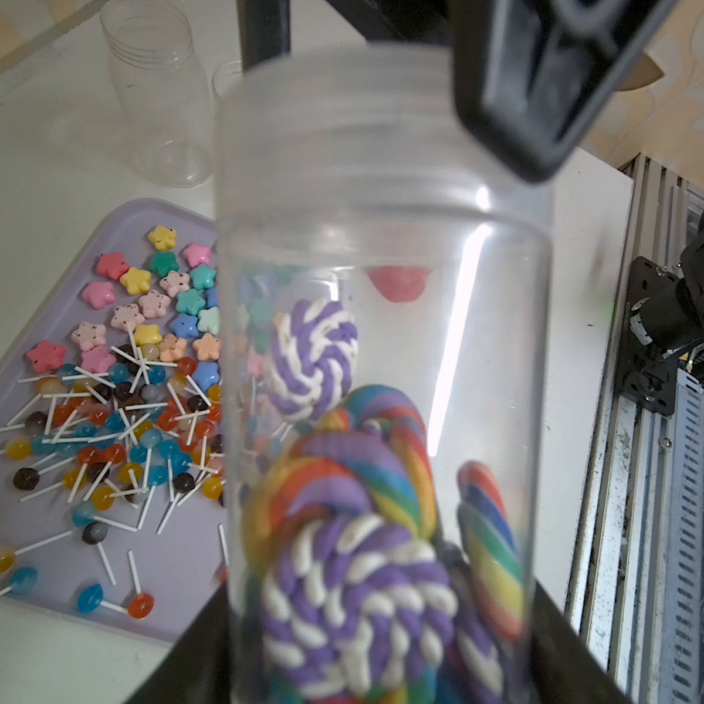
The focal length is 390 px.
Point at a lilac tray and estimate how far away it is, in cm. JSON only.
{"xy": [180, 555], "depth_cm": 28.5}
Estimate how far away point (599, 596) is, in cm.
35.1
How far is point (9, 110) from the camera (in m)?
0.386
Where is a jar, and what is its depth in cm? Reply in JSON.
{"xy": [157, 74], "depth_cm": 30.7}
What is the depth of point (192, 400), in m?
0.317
